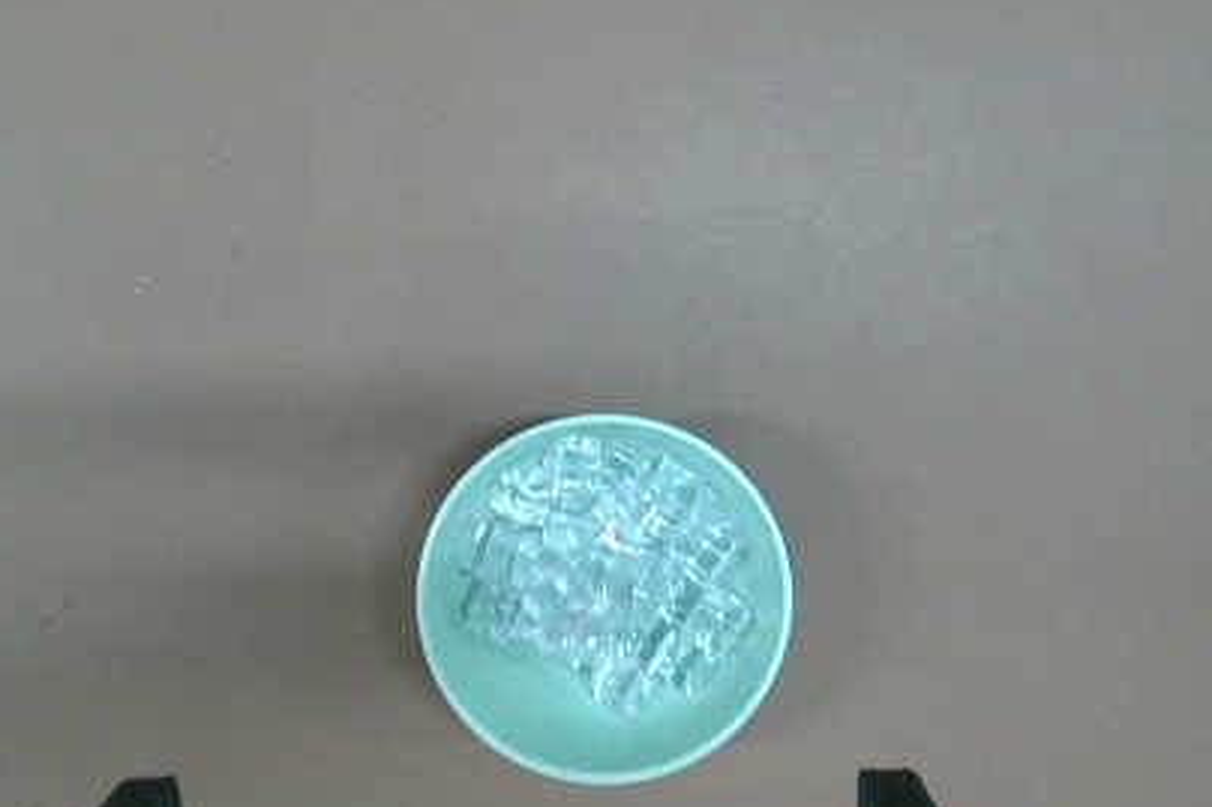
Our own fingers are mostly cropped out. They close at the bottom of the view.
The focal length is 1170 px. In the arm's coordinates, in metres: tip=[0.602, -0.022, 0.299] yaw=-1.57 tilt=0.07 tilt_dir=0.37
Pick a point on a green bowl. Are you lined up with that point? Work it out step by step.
Green bowl: at (514, 697)
Going straight down, the gripper lands at: (581, 495)
Gap right in the picture: about -0.026 m
Gap up in the picture: about -0.076 m
Picture right, in the arm's axes = (cos(yaw), sin(yaw)) = (cos(-1.57), sin(-1.57)) = (0.001, -1.000)
Picture up, in the arm's axes = (-sin(yaw), cos(yaw)) = (1.000, 0.001)
Move = gap right * picture right + gap up * picture up = -0.026 * (0.001, -1.000) + (-0.076) * (1.000, 0.001) = (-0.076, 0.026) m
Goal = tip + move = (0.602, -0.022) + (-0.076, 0.026) = (0.526, 0.004) m
Distance to move = sqrt((-0.076)^2 + 0.026^2) = 0.080 m
Lined up (within 0.02 m)? 0.080 >= 0.02, so no
